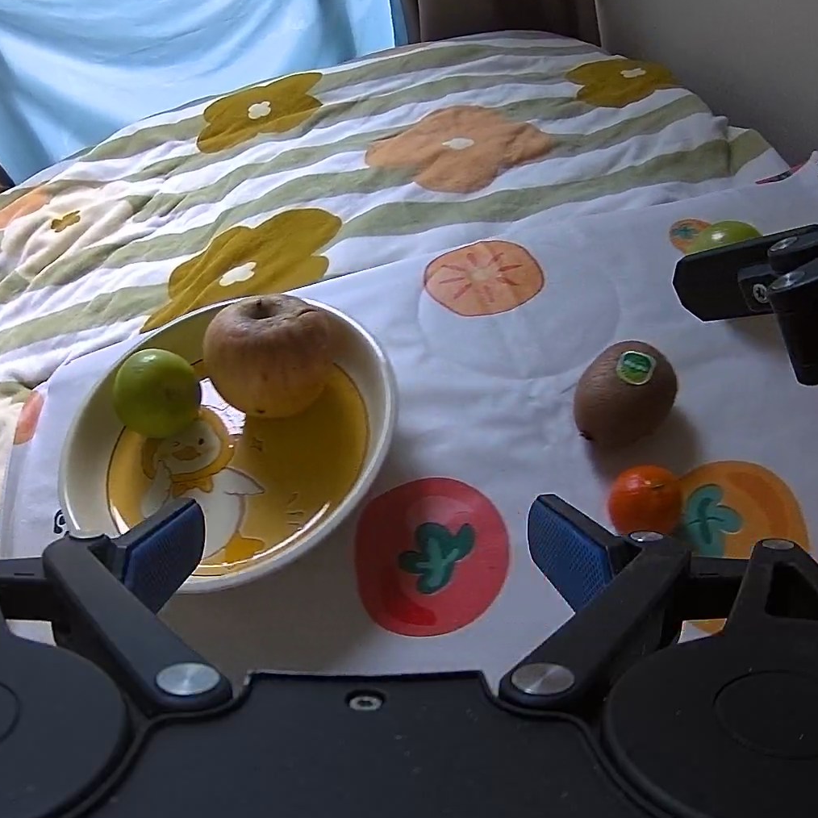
Q: If the wrinkled brown apple slid into the kiwi, which way would the kiwi get knocked from the camera's view, right or left?
A: right
Q: Suppose a detector swapped the horizontal pixel positions of the mandarin at (644, 498) and the wrinkled brown apple, with x growing rightward. Would the x-value it gives the wrinkled brown apple be too large or too small?
A: too large
Q: If the picture were rotated 270 degrees clockwise, would the green fruit at (156, 392) appear below or above the kiwi?
A: below
Q: Is the list [the mandarin at (644, 498), the green fruit at (156, 392)] already sorted by image x from smallest to largest, with x growing rightward?
A: no
Q: Reading the image line by line, starting at the top like a page of text, which of the wrinkled brown apple or the mandarin at (644, 498) comes earlier?
A: the wrinkled brown apple
Q: Would the part of the cream bowl at (78, 456) survive a crop that discards the right half of the image?
A: yes
